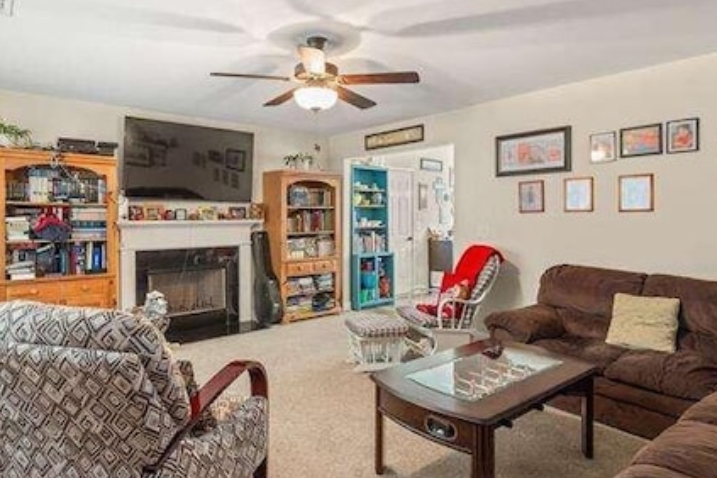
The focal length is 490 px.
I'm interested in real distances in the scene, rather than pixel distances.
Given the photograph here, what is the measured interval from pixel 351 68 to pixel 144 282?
3.18 m

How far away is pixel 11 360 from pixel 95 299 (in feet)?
10.9

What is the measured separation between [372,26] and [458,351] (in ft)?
6.58

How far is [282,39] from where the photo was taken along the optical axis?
9.96ft

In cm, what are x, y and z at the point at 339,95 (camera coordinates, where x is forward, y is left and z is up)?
(336, 13, 99)

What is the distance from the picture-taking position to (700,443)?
1870mm

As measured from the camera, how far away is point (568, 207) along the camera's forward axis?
4.33 m

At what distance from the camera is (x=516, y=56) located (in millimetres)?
3505

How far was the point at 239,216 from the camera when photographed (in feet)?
19.4

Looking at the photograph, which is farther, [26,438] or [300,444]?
[300,444]

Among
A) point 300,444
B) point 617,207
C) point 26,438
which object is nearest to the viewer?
point 26,438

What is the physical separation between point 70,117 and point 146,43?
2.10 meters

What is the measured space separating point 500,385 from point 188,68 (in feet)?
10.1

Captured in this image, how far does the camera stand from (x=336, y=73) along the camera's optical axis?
10.4 ft

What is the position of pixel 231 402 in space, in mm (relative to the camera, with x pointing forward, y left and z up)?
(2387, 621, -795)

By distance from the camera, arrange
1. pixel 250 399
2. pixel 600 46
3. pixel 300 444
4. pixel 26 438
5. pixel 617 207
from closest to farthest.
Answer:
pixel 26 438, pixel 250 399, pixel 300 444, pixel 600 46, pixel 617 207

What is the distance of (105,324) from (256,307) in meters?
4.47

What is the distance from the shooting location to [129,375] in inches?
57.3

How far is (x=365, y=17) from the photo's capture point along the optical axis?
273cm

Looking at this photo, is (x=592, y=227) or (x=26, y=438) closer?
(x=26, y=438)

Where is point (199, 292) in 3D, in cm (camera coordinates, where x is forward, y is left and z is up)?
(568, 186, -62)

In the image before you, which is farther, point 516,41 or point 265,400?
point 516,41

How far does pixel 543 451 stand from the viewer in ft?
8.98
